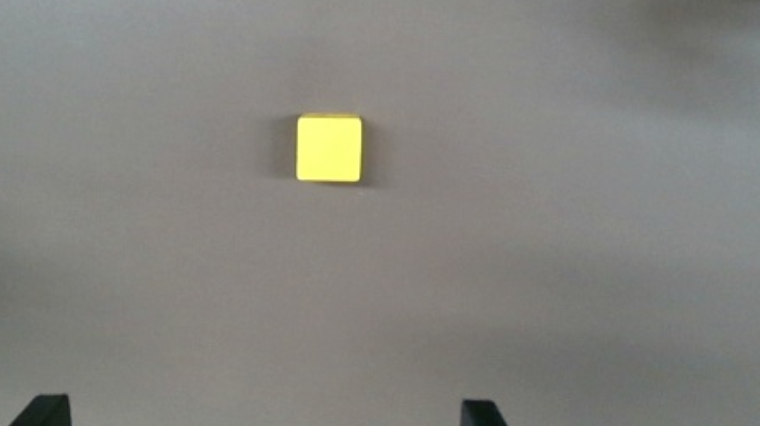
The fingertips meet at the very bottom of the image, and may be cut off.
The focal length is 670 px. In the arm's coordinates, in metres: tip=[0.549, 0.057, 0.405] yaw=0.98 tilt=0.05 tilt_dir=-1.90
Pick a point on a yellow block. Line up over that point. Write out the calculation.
Yellow block: at (329, 137)
Going straight down, the gripper lands at: (320, 184)
Offset right in the image ~ 0.009 m
Offset up in the image ~ 0.044 m
Image right, in the arm's axes = (cos(yaw), sin(yaw)) = (cos(0.98), sin(0.98)) = (0.557, 0.830)
Image up, in the arm's axes = (-sin(yaw), cos(yaw)) = (-0.830, 0.557)
Move = offset right * image right + offset up * image up = 0.009 * (0.557, 0.830) + 0.044 * (-0.830, 0.557) = (-0.032, 0.032) m
Goal = tip + move = (0.549, 0.057) + (-0.032, 0.032) = (0.517, 0.089) m
Length of the move = sqrt((-0.032)**2 + 0.032**2) = 0.045 m
Already lined up (within 0.02 m)? 0.045 >= 0.02, so no
